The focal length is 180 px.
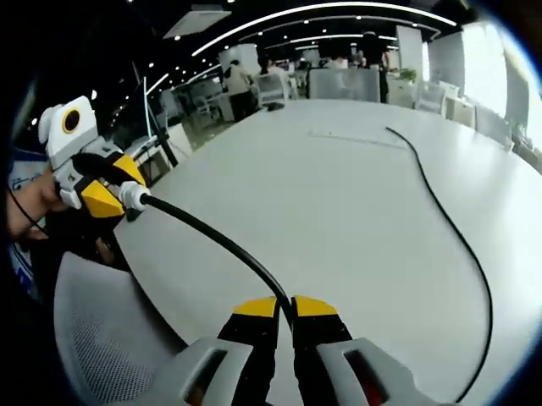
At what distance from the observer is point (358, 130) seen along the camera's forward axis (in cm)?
49.1

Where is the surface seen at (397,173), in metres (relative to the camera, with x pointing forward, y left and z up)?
(0.309, -0.248, 0.075)

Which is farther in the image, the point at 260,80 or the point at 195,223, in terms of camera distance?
the point at 260,80

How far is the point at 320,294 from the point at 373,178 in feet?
0.812

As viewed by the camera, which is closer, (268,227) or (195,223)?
(195,223)

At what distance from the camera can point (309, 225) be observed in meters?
0.266

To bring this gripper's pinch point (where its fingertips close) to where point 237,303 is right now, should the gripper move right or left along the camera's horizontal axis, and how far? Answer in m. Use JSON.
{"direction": "left", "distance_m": 0.055}

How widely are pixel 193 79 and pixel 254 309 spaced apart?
601.4cm

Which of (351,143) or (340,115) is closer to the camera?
(351,143)

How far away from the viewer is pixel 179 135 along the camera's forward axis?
1.625 metres

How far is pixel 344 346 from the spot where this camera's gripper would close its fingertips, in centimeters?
8.1

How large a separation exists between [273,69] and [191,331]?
2.998 metres

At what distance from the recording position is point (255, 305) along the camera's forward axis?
88mm

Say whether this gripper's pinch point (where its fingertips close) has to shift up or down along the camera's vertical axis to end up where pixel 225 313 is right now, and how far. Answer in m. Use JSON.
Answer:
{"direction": "down", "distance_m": 0.068}

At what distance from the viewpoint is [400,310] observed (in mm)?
143

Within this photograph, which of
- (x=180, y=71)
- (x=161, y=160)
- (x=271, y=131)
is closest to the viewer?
(x=271, y=131)

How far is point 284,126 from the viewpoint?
0.622 metres

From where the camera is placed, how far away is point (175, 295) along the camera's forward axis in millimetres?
217

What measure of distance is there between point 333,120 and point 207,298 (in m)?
0.668

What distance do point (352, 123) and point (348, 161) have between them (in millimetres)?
289

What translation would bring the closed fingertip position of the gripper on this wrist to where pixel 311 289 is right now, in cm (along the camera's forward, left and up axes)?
(6.9, -3.4, -3.3)

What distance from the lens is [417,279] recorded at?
16.1 centimetres

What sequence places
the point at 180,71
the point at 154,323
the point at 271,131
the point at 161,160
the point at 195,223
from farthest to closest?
1. the point at 180,71
2. the point at 161,160
3. the point at 271,131
4. the point at 154,323
5. the point at 195,223

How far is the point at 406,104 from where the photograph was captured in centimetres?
202.2

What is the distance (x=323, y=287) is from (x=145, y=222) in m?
0.451

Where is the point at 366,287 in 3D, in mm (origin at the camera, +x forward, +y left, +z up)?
(179, -103, -91)

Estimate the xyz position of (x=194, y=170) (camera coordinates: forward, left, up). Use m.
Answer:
(0.514, 0.267, 0.126)
